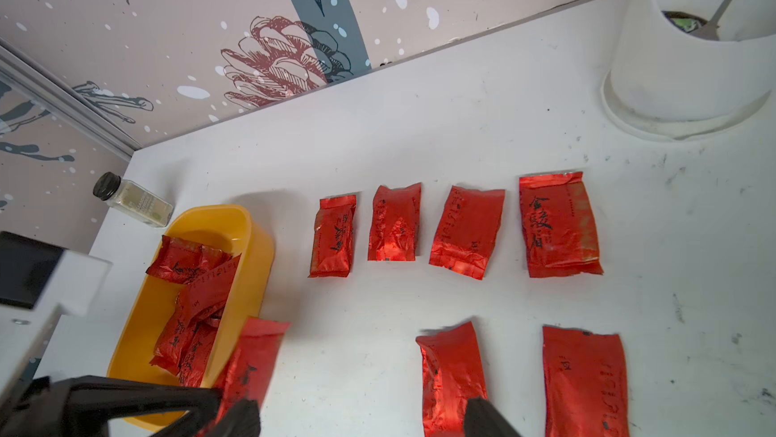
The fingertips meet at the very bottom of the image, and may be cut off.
**Estimate the distance from the fingertips to the shallow yellow-orange plastic storage box at 222,227. [meters] Round it.**
0.40 m.

